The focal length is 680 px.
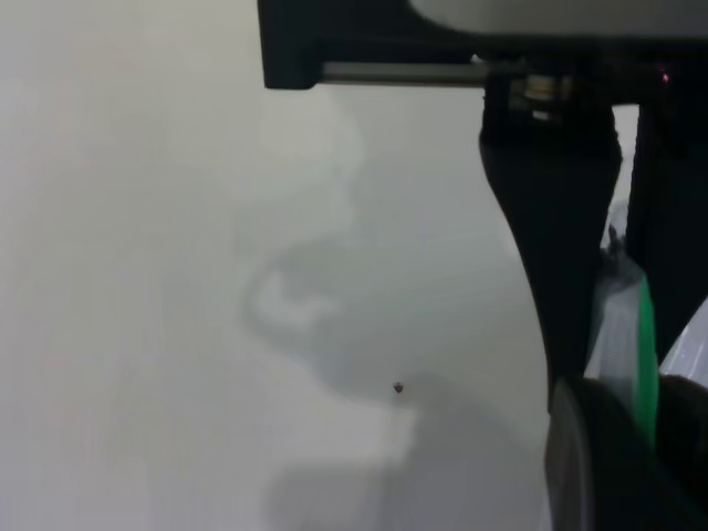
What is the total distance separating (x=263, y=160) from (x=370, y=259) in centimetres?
7.5

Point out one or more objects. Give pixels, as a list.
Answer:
- green strip [643, 332]

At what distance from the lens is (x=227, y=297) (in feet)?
1.05

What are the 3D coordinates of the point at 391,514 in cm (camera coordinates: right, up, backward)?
(1.3, -10.3, -29.0)

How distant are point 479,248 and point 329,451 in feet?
0.39

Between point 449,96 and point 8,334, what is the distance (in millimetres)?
245

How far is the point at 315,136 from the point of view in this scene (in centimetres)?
34.9

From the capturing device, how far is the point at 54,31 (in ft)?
1.20

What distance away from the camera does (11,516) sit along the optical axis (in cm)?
28.9

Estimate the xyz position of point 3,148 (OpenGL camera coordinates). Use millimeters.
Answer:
(-180, 63, -344)

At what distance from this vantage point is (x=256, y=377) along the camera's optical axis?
309mm

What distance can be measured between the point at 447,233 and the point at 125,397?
16.8 cm

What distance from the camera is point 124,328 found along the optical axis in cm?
31.5

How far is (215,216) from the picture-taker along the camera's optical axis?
1.096ft

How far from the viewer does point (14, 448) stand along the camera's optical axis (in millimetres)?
298
